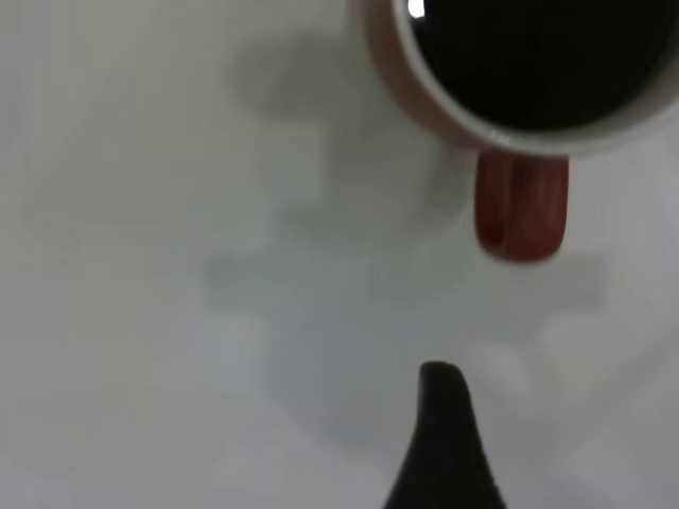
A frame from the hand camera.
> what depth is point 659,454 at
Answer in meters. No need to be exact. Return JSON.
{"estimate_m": 0.30}
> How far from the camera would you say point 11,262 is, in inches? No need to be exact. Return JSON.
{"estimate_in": 11}
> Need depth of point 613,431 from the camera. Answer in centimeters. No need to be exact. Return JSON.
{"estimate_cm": 30}
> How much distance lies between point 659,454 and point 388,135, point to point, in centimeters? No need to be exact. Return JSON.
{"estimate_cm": 19}
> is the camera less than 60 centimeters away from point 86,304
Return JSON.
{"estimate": true}
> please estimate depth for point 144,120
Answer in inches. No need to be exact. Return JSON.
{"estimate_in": 11}
